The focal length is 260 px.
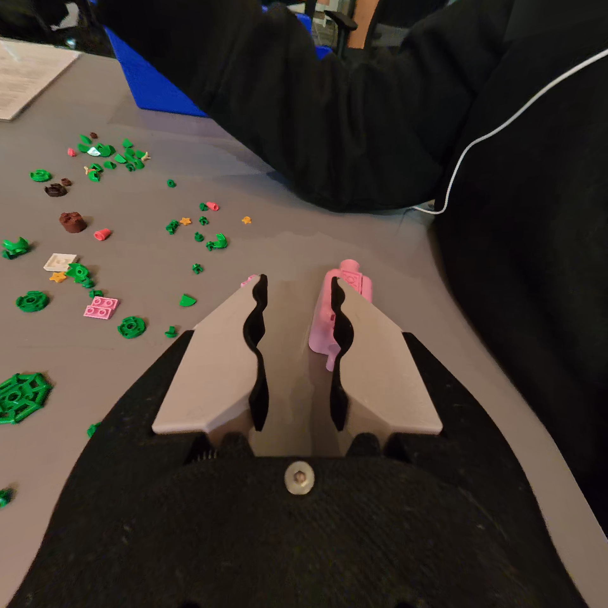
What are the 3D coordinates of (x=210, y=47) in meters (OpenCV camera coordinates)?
(-0.071, -0.193, 0.192)

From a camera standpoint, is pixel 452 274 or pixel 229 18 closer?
pixel 229 18

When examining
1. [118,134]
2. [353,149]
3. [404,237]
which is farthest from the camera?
[118,134]

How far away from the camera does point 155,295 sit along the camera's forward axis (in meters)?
0.20

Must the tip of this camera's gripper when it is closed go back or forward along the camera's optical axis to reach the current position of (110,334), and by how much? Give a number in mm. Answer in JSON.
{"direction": "forward", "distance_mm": 25}

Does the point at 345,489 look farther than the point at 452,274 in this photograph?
No

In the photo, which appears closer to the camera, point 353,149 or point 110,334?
point 110,334

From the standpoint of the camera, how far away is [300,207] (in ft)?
0.98

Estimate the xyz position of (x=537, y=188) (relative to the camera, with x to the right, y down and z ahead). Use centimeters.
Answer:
(17.6, -8.7, 19.2)

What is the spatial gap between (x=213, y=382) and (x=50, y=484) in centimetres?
13.5

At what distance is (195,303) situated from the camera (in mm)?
204

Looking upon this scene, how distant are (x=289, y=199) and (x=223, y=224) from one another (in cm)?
9.1

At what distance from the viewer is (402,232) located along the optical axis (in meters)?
0.31

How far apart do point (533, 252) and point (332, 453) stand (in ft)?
0.69

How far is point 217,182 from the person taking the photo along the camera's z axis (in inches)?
11.91

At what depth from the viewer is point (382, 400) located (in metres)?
0.07

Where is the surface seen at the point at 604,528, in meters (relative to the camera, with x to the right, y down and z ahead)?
(0.192, 0.144, 0.163)

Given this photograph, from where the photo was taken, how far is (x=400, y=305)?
238mm

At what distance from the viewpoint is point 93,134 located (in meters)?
0.31

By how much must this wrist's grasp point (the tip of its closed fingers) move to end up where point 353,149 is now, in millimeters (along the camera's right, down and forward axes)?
(50, -141, 105)

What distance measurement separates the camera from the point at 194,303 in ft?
0.66

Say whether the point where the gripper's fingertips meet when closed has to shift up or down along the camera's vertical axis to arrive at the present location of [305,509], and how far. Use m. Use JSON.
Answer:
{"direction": "down", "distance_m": 0.051}

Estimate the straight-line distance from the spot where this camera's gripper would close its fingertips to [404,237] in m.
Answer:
0.20

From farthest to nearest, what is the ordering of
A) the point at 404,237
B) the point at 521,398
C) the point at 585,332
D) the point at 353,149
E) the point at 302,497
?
the point at 404,237 > the point at 353,149 > the point at 521,398 > the point at 585,332 > the point at 302,497

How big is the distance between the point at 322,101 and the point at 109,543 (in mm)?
304

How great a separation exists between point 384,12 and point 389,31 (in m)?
0.11

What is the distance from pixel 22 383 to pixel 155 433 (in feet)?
0.53
